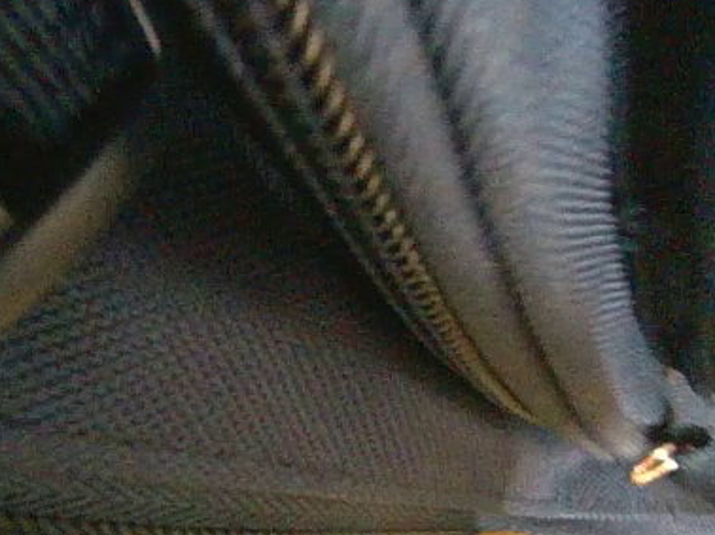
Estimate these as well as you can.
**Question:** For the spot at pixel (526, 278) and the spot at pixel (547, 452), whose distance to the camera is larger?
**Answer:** spot at pixel (547, 452)

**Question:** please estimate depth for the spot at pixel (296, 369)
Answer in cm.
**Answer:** 7.3

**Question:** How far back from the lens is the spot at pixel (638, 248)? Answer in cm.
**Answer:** 8.4

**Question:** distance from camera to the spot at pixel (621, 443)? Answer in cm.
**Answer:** 10.2

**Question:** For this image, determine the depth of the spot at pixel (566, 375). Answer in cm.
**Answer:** 8.7

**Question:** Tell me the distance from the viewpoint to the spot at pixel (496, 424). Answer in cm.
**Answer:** 9.2

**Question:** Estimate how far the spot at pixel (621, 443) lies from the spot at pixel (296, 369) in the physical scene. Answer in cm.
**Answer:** 5.2

